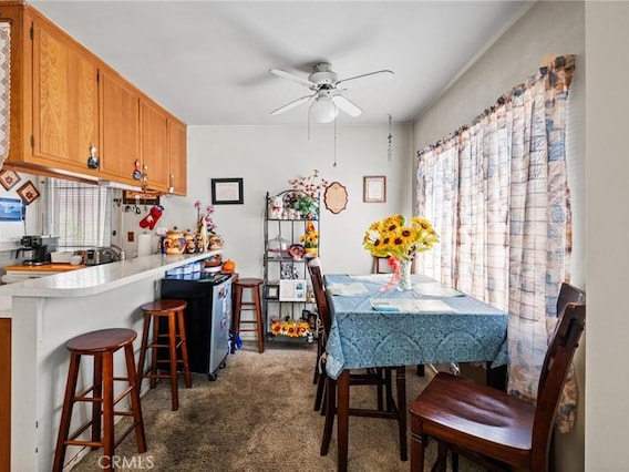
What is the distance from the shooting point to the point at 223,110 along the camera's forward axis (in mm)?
3194

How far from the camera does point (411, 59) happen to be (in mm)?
2236

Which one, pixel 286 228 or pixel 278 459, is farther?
pixel 286 228

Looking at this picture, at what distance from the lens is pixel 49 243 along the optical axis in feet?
11.5

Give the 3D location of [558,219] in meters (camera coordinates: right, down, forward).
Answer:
(1.06, -0.07, 1.42)

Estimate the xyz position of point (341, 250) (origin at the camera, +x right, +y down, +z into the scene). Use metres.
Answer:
(0.31, 0.18, 3.75)

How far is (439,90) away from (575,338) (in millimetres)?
2332

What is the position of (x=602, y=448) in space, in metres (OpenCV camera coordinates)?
(0.51, 0.38, 0.58)

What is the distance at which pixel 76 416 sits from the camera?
1.76 meters

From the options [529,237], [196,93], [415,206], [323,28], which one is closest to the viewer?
[529,237]

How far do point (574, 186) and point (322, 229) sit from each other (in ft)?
8.36

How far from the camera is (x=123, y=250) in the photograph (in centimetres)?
365

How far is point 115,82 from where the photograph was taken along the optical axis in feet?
7.72

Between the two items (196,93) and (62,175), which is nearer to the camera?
(62,175)

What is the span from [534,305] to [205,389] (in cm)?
236

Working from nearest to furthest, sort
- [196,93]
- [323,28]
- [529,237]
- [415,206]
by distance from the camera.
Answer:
[529,237]
[323,28]
[196,93]
[415,206]

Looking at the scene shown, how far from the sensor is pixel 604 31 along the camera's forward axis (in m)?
0.58

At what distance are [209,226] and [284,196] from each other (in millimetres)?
943

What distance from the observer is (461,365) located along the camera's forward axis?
8.09 ft

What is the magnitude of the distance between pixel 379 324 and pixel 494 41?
1900 millimetres

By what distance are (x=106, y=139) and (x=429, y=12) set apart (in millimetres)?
2318

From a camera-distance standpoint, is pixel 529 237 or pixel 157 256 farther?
pixel 157 256

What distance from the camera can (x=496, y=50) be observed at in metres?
2.03
